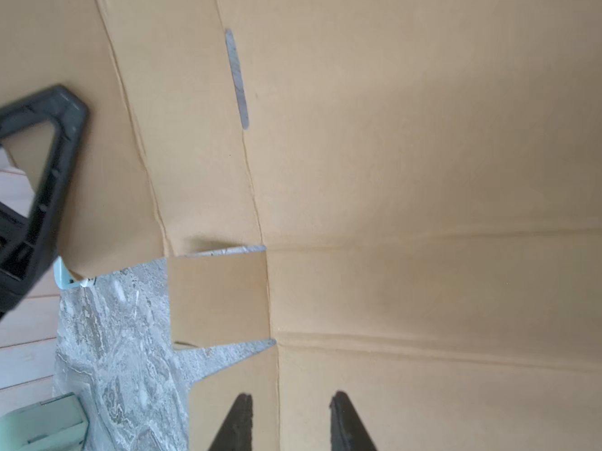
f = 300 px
how much further forward from the fingertips to the cardboard seen at 476,125
Use cm. Answer in a sentence.

The remaining forward travel before the fingers are even with the cardboard seen at 476,125 is 5.9 cm.

Is the cardboard seen at 476,125 found on the right side of the jaws from the camera's view? Return a boolean.

true

From the end effector's own viewpoint, up or down to point at the cardboard seen at 476,125? Answer in a sentence.

To point right at the cardboard seen at 476,125, the image-frame shift for the gripper is up.

